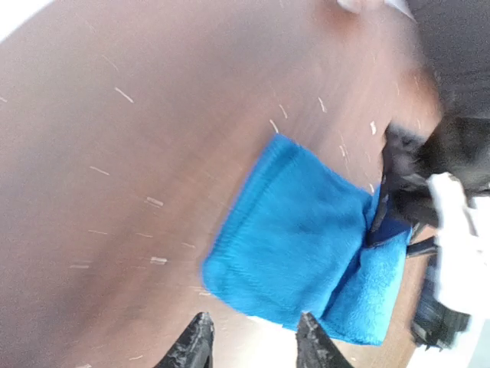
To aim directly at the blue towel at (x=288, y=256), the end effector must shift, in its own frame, down.
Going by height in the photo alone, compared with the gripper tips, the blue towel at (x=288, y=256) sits higher.
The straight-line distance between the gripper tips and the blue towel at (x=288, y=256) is 11.6 cm.
